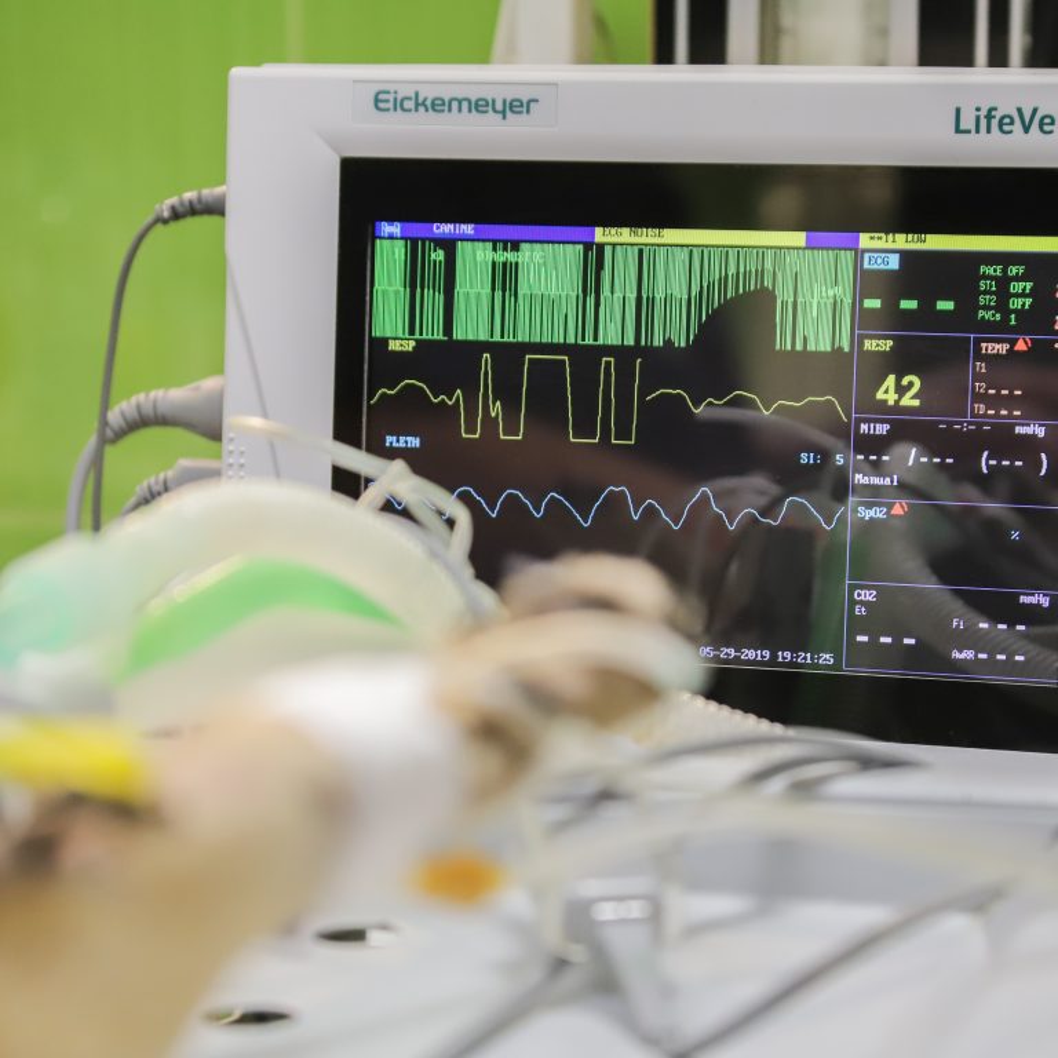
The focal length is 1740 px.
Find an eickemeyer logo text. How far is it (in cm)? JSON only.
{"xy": [453, 104], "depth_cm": 56.2}
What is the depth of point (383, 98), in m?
0.566
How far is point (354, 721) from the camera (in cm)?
30.6
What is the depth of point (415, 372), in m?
0.572
